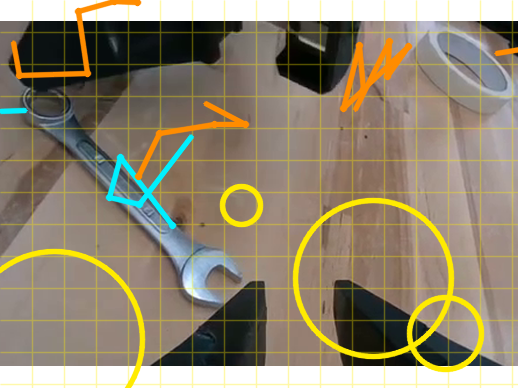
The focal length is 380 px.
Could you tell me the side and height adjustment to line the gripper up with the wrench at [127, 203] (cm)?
Left 6.7cm / up 1.4cm
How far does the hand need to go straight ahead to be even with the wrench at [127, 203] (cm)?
Approximately 5.3cm
